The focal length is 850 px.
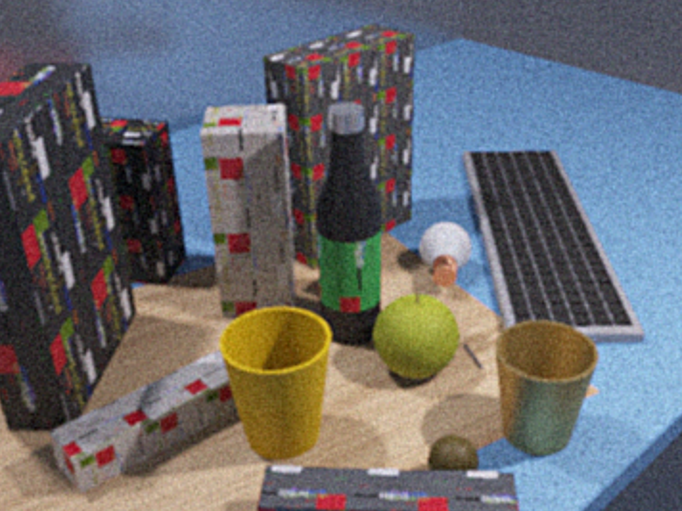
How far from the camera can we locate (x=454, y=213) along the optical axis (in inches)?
41.42

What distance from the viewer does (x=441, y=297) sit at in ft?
2.919

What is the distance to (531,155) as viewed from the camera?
1.155m

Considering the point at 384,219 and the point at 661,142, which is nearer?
the point at 384,219

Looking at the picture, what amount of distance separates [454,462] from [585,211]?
485 millimetres

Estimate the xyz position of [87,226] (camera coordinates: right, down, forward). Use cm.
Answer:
(-22.2, -2.5, 74.8)

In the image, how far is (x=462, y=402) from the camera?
0.744 m

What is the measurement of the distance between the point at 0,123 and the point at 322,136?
0.342m

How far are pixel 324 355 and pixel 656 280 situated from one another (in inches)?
17.27

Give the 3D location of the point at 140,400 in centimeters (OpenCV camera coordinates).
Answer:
(-16.6, 12.0, 70.4)

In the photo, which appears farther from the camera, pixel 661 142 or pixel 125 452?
pixel 661 142

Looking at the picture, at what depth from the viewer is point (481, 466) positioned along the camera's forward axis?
67.8cm

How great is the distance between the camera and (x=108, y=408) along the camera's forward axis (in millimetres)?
696

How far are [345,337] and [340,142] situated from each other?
196 mm

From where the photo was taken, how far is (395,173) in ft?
3.231

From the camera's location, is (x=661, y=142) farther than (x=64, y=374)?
Yes

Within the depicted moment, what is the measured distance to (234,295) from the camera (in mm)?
858
